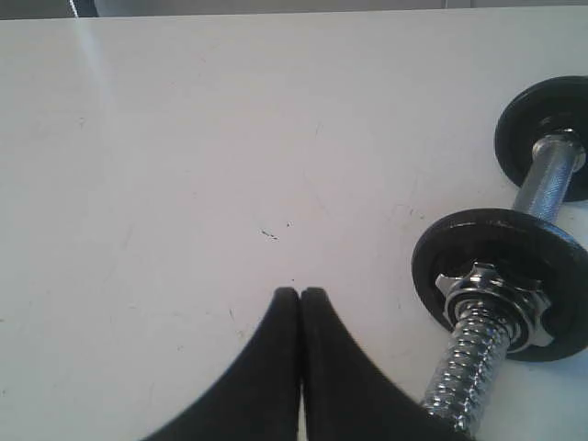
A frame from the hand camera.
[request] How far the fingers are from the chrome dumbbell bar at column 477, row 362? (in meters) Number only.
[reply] 0.105
